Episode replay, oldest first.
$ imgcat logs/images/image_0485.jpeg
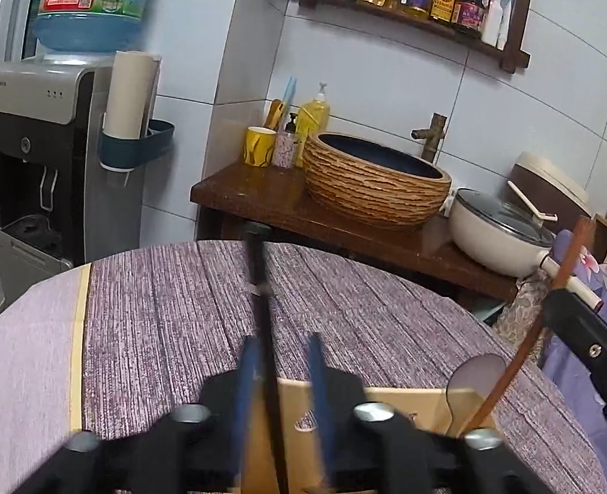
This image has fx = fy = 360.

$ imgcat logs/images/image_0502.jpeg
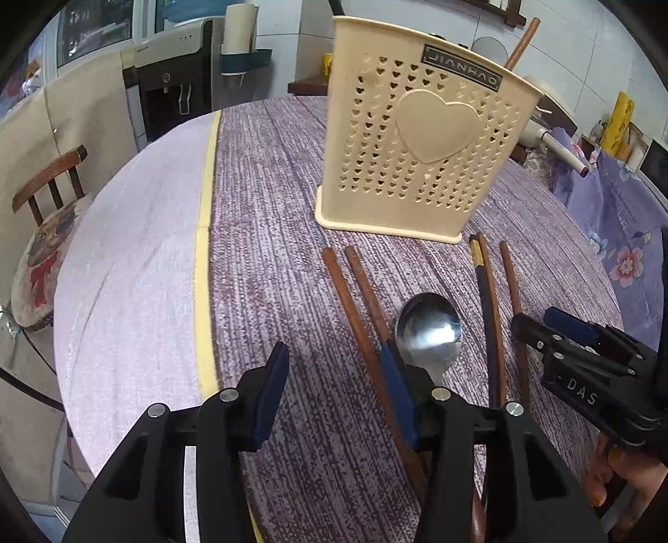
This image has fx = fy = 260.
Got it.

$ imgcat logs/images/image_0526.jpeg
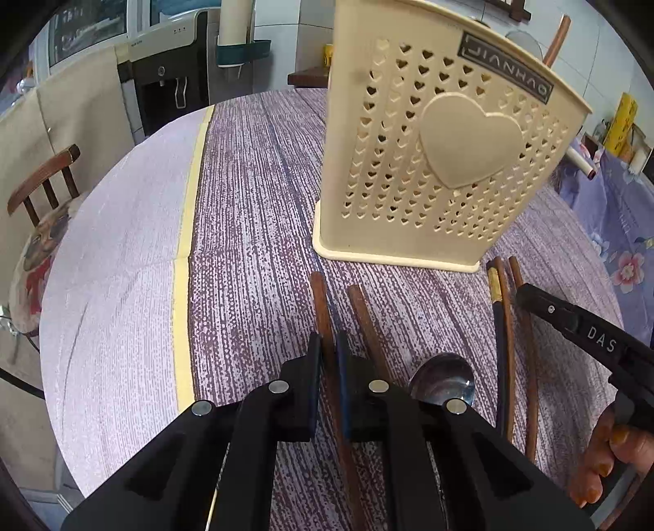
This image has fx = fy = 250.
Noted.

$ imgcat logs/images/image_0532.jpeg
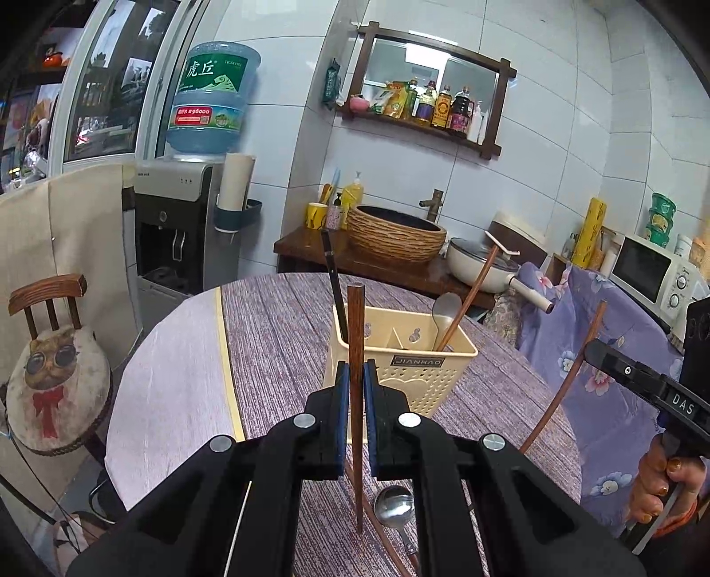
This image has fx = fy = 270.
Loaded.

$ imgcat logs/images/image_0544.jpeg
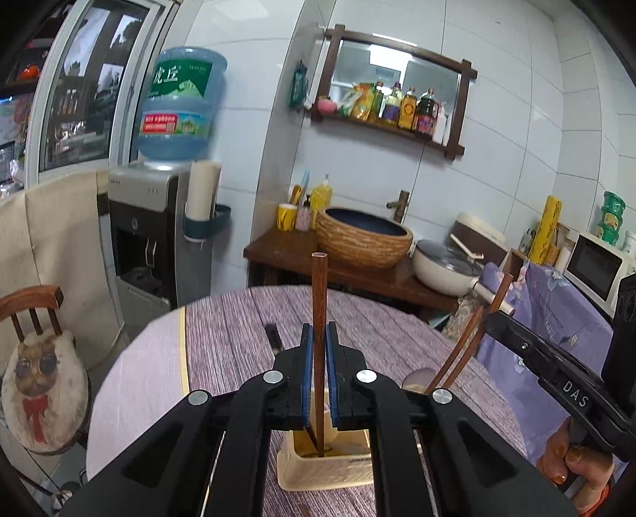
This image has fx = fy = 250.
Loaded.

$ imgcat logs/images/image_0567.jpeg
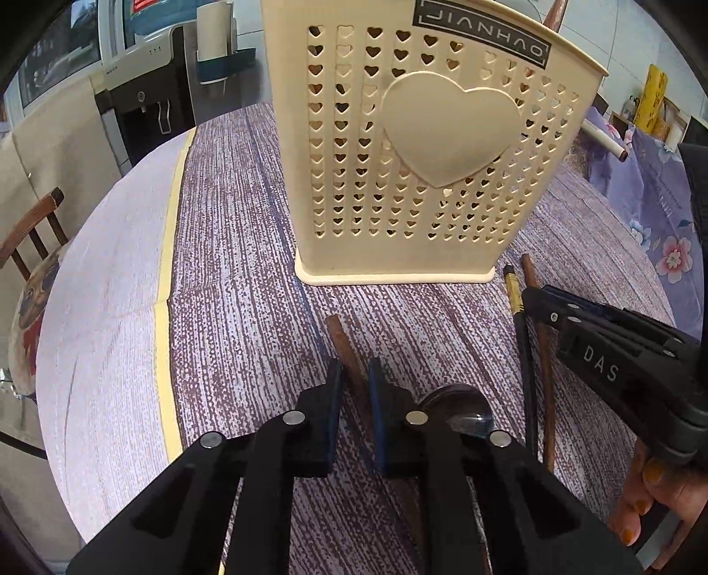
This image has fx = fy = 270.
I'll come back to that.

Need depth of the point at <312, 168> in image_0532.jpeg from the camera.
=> 1.033 metres
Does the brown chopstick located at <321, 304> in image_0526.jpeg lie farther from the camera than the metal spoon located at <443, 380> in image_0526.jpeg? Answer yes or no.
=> yes
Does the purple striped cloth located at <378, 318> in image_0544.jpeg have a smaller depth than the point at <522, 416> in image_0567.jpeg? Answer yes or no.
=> no
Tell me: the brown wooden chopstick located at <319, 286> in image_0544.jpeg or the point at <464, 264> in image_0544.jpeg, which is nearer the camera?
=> the brown wooden chopstick located at <319, 286> in image_0544.jpeg
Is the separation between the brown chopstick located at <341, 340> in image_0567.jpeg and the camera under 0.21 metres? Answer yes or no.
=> yes
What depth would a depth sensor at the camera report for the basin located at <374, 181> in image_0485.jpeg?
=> 0.733 metres
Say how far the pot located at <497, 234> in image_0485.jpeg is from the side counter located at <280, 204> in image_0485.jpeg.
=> 0.484 metres
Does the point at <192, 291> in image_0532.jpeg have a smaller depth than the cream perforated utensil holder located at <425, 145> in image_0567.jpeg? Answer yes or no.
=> no
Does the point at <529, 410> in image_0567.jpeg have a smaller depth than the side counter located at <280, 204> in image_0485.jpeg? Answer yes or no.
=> yes
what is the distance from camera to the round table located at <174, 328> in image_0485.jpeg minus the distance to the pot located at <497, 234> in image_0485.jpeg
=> -0.321 metres
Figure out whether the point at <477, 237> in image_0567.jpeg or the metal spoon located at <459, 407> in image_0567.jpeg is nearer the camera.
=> the metal spoon located at <459, 407> in image_0567.jpeg
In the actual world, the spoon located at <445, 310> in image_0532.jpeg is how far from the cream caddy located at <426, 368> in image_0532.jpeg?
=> 0.078 metres
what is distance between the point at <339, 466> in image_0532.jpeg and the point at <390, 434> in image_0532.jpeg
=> 0.019 metres
